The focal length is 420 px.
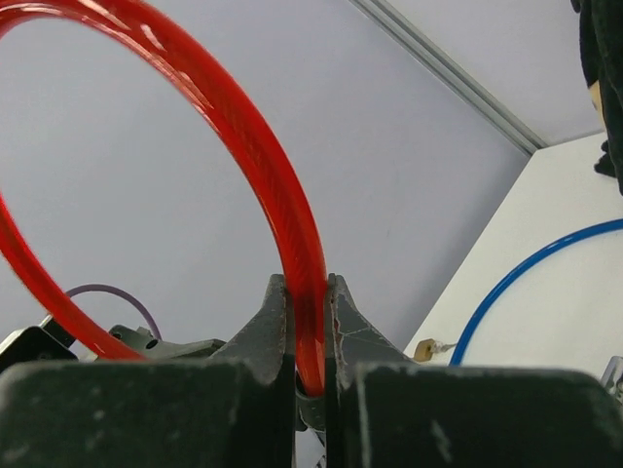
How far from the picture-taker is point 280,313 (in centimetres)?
10.4

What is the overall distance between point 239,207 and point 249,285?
0.453 feet

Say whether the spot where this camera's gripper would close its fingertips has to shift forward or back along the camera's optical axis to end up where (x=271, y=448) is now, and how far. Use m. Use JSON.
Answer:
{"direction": "back", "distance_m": 0.098}

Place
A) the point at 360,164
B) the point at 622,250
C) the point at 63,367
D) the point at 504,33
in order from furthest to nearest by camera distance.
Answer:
the point at 360,164, the point at 504,33, the point at 622,250, the point at 63,367

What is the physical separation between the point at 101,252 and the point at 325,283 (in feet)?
2.199

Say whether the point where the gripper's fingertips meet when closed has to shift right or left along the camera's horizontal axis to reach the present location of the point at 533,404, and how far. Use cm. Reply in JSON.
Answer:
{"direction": "right", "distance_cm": 1.7}

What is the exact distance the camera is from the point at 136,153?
27.82 inches

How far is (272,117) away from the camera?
2.462 feet

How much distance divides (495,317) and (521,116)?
0.416 meters

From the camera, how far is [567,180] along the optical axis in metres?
0.661

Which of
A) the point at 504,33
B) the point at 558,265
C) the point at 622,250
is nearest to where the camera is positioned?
the point at 622,250

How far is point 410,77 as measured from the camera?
0.798 metres

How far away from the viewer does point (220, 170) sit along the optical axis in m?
0.733

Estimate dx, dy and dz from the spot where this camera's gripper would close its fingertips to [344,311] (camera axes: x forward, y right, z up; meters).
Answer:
(-0.044, 0.008, -0.002)

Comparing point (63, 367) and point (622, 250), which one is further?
point (622, 250)

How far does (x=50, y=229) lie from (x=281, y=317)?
716mm

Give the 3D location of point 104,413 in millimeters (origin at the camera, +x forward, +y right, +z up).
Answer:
(32, -16, -14)

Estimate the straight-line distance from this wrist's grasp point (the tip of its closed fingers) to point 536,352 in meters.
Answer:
0.457

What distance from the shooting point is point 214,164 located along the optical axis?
73.1 centimetres

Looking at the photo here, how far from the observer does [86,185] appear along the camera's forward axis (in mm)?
693

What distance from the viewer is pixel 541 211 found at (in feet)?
2.194

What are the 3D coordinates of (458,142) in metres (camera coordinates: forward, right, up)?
(0.819, 0.287, 0.178)

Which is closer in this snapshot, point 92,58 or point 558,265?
point 558,265

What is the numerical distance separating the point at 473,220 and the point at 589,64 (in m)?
0.424

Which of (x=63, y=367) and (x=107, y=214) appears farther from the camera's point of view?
(x=107, y=214)

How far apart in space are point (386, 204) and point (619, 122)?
41.8 cm

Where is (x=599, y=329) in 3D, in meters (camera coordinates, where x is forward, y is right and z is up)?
(0.444, 0.309, -0.102)
